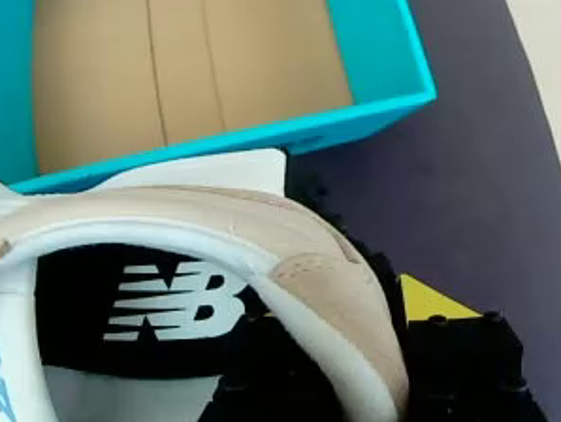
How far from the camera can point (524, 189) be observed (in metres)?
0.472

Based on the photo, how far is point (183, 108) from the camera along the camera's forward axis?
15.24 inches

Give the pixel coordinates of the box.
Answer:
(219, 130)

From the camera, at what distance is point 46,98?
0.358 metres

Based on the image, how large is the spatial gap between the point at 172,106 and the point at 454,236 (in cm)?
35.2

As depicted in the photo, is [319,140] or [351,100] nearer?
[319,140]

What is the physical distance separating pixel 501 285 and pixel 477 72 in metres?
0.294

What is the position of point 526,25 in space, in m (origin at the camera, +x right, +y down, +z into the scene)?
(1.135, -0.851, 1.446)

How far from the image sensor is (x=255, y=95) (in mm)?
402

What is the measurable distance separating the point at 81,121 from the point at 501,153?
511mm

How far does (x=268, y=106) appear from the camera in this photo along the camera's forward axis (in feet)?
1.323

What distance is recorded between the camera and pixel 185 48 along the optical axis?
1.273ft

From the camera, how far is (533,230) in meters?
0.473

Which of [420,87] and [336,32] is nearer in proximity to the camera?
[420,87]

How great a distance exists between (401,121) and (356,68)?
0.088 metres

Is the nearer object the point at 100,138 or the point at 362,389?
the point at 362,389

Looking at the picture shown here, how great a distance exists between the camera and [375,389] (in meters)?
0.075

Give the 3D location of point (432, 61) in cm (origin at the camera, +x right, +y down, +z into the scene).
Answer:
(19.0, -18.9, 45.1)
